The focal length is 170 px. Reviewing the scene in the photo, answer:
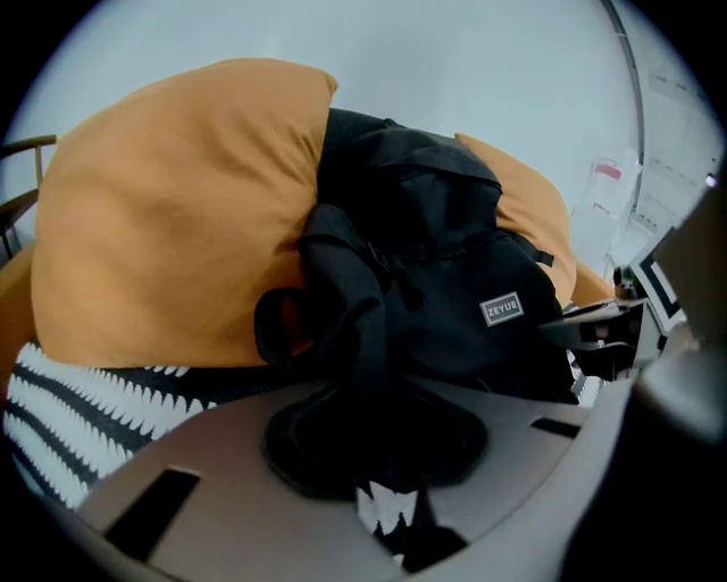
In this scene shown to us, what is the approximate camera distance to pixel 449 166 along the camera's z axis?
15.7 cm

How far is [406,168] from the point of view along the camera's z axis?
0.151m

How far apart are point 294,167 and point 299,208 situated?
0.042m

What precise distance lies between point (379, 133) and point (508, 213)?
24.3 centimetres

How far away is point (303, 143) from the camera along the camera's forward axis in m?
0.136

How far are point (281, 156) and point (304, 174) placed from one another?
1.27 inches

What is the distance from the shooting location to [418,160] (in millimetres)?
149

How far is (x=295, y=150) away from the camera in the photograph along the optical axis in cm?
13.1

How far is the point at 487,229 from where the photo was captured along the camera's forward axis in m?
0.212

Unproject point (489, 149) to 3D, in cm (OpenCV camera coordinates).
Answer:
(22.5, -25.6, 21.8)

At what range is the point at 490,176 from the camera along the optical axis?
176 mm

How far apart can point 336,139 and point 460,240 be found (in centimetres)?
22.5

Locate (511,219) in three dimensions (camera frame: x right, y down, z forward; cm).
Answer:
(25.2, -12.1, 23.0)

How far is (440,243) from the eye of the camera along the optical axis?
20.7cm

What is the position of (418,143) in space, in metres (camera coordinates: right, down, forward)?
(0.061, -0.167, 0.156)

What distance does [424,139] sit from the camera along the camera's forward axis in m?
0.156
